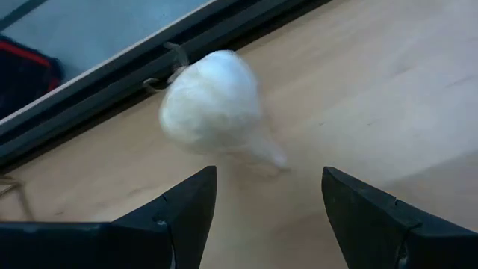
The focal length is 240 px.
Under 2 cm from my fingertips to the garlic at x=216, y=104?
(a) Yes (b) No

b

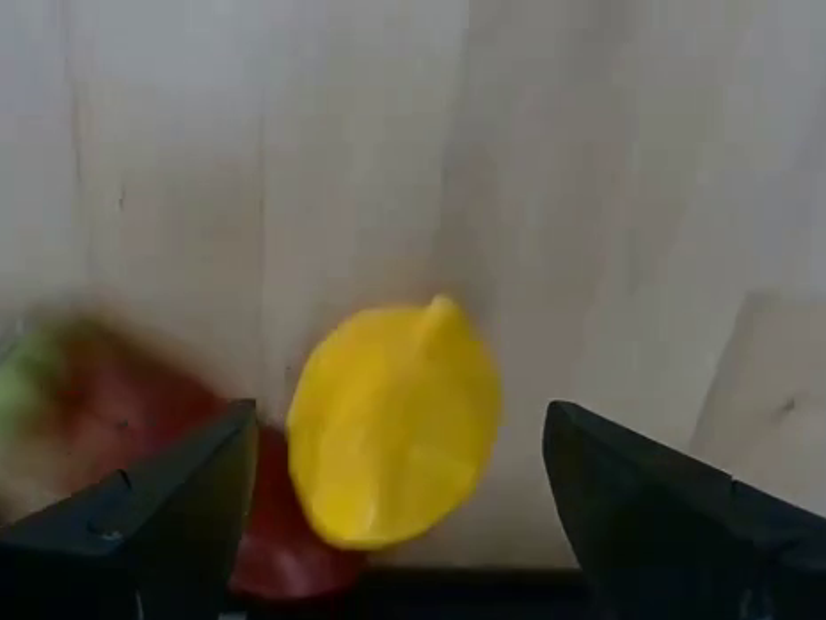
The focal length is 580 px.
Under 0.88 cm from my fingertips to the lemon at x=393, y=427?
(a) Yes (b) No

b

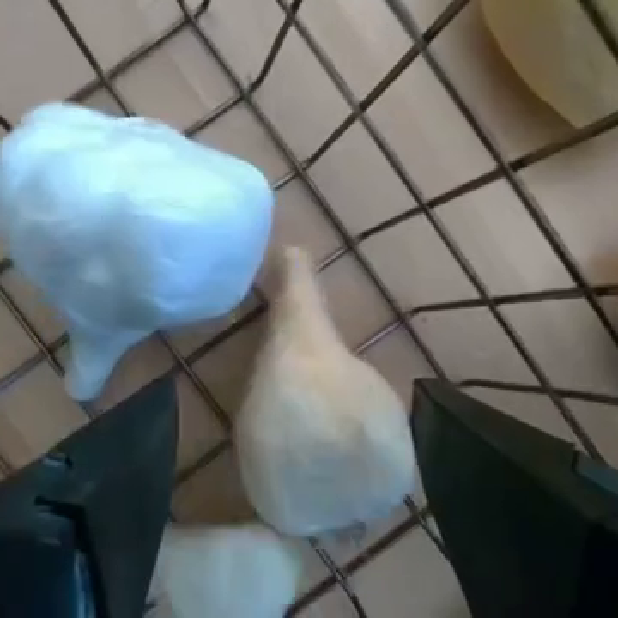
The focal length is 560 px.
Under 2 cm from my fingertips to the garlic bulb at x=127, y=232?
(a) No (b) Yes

a

